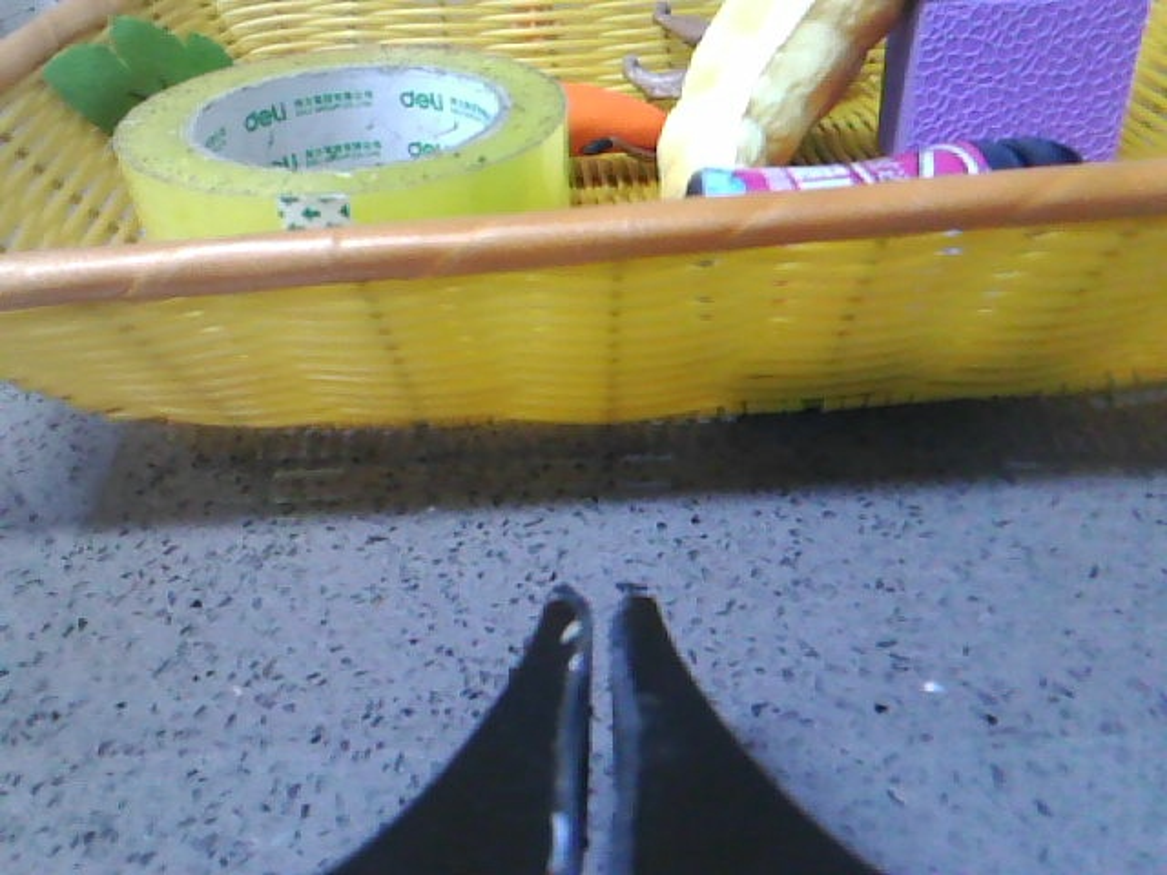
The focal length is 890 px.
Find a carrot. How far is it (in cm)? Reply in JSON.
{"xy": [613, 119], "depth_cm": 30.3}
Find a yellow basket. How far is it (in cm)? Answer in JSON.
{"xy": [584, 327], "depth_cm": 16.2}
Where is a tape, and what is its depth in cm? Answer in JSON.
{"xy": [341, 143], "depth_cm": 26.8}
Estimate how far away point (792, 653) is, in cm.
16.1
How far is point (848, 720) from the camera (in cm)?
15.1
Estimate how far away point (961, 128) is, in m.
0.274
